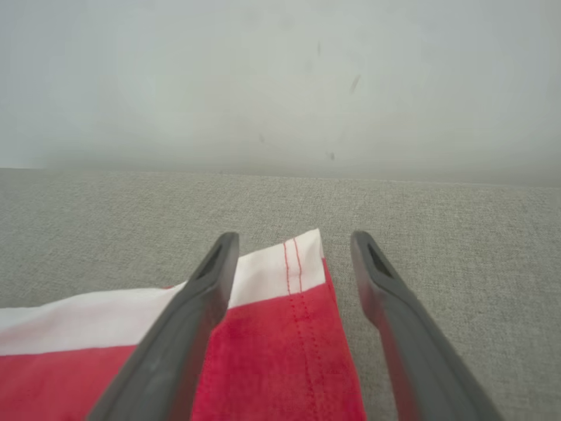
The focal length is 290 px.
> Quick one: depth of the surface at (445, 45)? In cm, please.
20.5
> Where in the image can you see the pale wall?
(305, 75)
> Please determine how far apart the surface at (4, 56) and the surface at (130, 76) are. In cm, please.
13.8
